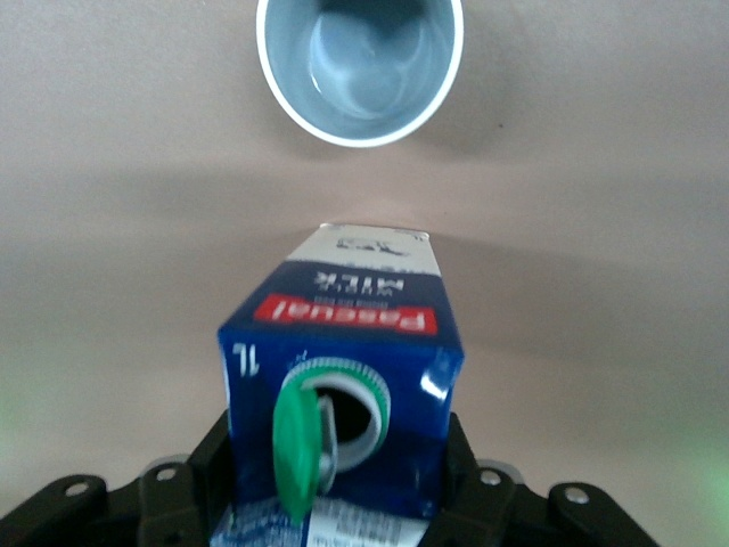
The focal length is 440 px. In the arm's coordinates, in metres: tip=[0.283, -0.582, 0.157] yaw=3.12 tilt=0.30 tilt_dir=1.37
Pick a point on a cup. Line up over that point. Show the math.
Cup: pixel (360, 71)
Where the gripper would land: (340, 445)
Gap right in the image ≈ -0.001 m
Gap up in the image ≈ 0.135 m
Image right, in the arm's axes = (cos(yaw), sin(yaw)) = (cos(3.12), sin(3.12)) = (-1.000, 0.022)
Image up, in the arm's axes = (-sin(yaw), cos(yaw)) = (-0.022, -1.000)
Move = gap right × image right + gap up × image up = -0.001 × (-1.000, 0.022) + 0.135 × (-0.022, -1.000) = (-0.002, -0.135) m
Goal = tip + move = (0.283, -0.582) + (-0.002, -0.135) = (0.281, -0.717) m
Distance to move = √((-0.002)² + (-0.135)²) = 0.135 m
Lined up before the move (within 0.02 m)? 0.135 ≥ 0.02, so no
